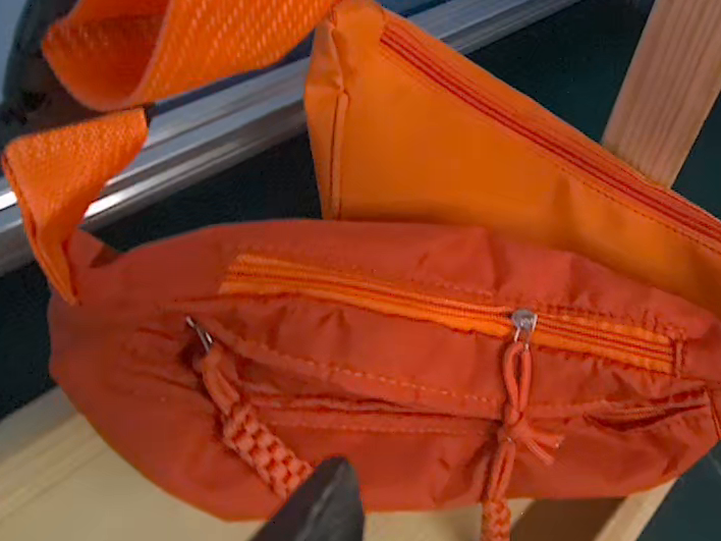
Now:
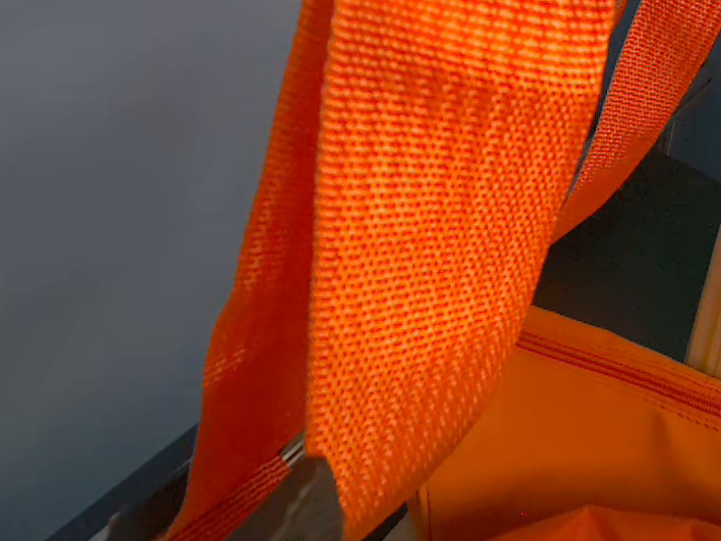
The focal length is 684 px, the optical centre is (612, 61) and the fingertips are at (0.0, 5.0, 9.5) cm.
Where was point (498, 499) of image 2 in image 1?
[404, 214]
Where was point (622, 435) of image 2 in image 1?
[530, 193]
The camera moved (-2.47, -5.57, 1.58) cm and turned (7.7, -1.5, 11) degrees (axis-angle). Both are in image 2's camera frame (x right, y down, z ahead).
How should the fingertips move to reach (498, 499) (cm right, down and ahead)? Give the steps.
In image 1: (404, 214)
Lens distortion: small, but non-square pixels can throw off triangulation
Depth by eye ≈ 30.7 cm
Right of the camera ≈ -5.1 cm
Down from the camera ≈ 18.3 cm
Offset = (right, down, depth) - fingertips = (-5.1, 18.3, 30.7) - (0.0, 5.0, 9.5) = (-5.1, 13.3, 21.2) cm
Between the fingers? no
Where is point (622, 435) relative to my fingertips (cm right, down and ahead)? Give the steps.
In image 1: (530, 193)
Lens distortion: small, but non-square pixels can throw off triangulation
Depth by eye ≈ 33.3 cm
Right of the camera ≈ 0.5 cm
Down from the camera ≈ 17.0 cm
Offset = (right, down, depth) - fingertips = (0.5, 17.0, 33.3) - (0.0, 5.0, 9.5) = (0.5, 12.0, 23.8) cm
Between the fingers? no
